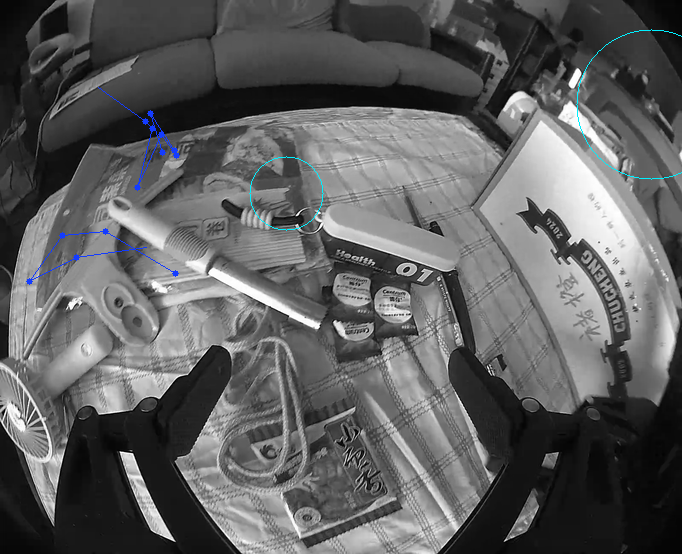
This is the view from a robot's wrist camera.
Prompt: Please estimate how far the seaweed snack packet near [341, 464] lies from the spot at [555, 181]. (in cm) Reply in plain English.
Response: It comes to 28.4cm.

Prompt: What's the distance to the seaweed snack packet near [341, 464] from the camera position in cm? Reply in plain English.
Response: The camera is 12.6cm from the seaweed snack packet near [341, 464].

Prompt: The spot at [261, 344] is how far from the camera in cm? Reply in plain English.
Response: I'd say 15.4cm.

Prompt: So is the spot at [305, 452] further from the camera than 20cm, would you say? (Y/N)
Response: N.

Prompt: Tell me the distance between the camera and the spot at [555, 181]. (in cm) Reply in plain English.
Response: It's roughly 17.0cm from the lens.

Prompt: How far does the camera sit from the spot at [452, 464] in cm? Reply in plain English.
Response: 13.9cm, roughly.

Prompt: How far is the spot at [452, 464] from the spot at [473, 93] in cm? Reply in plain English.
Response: I get 145.9cm.

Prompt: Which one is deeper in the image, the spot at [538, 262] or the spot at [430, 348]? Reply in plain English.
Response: The spot at [538, 262], by depth.

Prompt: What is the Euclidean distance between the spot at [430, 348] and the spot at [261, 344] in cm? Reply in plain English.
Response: roughly 12.1cm

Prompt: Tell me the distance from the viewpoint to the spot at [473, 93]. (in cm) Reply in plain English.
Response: About 96.7cm from the camera.

